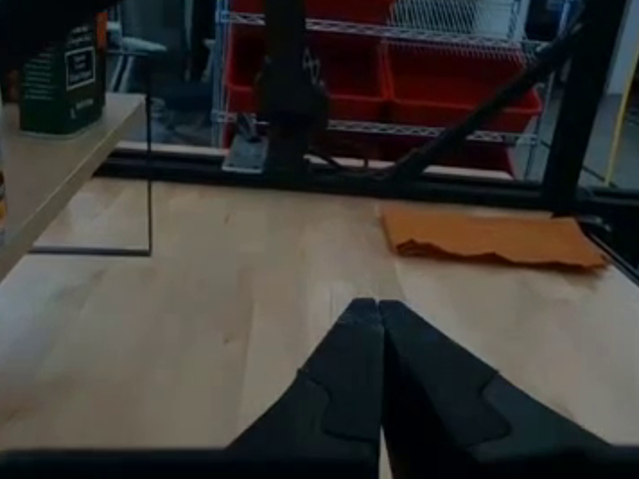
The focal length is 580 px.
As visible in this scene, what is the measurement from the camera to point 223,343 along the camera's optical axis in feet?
1.41

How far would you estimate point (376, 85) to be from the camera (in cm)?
222.9

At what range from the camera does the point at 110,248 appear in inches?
21.97

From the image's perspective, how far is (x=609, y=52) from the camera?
2.332 feet

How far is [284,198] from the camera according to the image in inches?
28.91

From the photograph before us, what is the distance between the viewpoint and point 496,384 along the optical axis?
2.82 inches

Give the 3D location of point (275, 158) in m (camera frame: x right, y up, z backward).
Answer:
(-0.058, 0.107, -0.772)

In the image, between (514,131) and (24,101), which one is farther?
(514,131)

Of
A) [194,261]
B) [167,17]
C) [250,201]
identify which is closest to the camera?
[194,261]

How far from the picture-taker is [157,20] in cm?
354.2

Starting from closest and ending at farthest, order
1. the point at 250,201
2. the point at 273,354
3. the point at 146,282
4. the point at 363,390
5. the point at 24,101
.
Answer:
the point at 363,390, the point at 24,101, the point at 273,354, the point at 146,282, the point at 250,201

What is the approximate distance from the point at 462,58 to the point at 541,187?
1.61m

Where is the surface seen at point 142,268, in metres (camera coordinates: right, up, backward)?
(-0.160, -0.026, -0.528)

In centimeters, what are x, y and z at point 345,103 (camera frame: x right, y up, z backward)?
(9.7, 51.0, -216.3)

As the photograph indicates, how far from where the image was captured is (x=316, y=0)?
214.4 cm

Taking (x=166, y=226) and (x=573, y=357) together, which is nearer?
(x=573, y=357)

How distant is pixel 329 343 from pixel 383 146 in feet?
7.26

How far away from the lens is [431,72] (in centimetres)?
226.7

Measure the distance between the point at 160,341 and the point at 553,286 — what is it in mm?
376

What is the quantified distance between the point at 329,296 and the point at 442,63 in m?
1.96

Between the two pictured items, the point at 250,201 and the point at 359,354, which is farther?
the point at 250,201

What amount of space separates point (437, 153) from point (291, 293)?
14.30 inches

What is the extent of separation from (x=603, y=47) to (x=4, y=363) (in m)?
0.72
